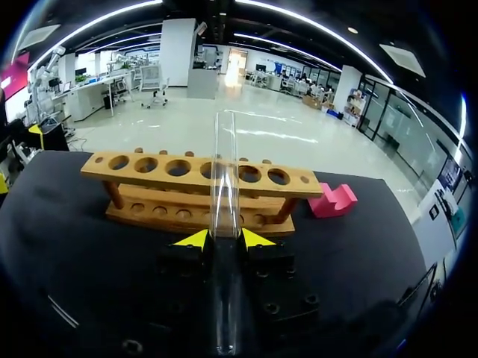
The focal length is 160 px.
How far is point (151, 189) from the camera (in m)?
0.189
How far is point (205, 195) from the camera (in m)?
0.199
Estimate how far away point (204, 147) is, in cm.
181.4
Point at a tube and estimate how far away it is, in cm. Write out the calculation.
Pixel: (225, 227)
Edge pixels: (210, 233), (240, 233)
Size in pixels = 240 - 210 = 30 px
Physical size ≈ 2.0 cm
Depth = focal length · physical size / size in pixels = 160 · 2.0 / 30 = 10.7 cm
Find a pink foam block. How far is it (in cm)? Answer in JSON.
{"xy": [326, 208], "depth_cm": 19.6}
